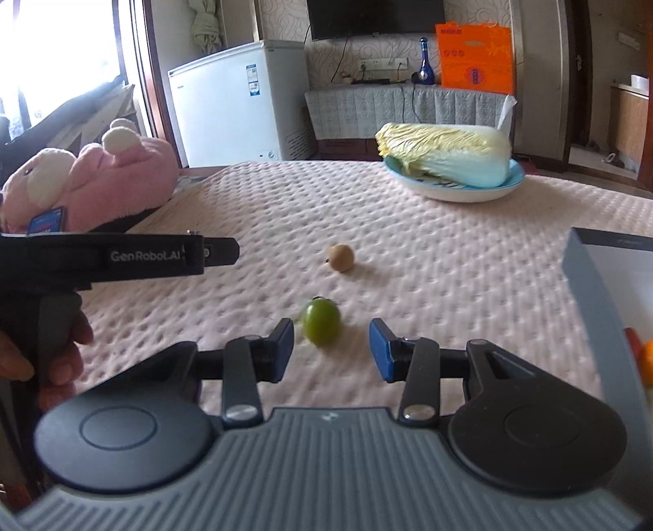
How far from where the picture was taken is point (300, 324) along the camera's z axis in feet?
0.719

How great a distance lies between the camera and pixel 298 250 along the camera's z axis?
0.303 m

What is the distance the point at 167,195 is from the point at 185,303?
10.32 inches

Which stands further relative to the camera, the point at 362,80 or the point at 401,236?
the point at 362,80

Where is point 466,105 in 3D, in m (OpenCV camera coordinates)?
(0.723, -0.773, 1.368)

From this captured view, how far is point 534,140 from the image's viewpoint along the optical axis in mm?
1604

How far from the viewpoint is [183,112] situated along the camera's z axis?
5.819 feet

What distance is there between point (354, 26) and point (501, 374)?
216.9 cm

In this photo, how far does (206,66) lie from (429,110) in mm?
1367

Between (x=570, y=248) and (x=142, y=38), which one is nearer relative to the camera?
(x=570, y=248)

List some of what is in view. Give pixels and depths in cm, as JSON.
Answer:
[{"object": "napa cabbage", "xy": [445, 155], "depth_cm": 35.9}, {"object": "blue plate", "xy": [457, 192], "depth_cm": 32.1}, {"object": "pink plush toy", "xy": [94, 184], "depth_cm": 33.7}, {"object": "small green fruit", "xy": [321, 321], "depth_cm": 19.5}, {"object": "small brown fruit", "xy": [342, 258], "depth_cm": 26.0}]

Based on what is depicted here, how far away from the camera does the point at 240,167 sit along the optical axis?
56.9cm

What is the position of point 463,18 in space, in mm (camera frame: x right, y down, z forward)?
(846, -1486, 1374)

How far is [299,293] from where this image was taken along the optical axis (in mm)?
250

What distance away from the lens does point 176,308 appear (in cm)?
24.5

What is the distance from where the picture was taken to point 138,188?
14.73 inches

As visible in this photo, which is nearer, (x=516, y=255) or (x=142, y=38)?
(x=516, y=255)

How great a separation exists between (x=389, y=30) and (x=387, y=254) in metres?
1.938
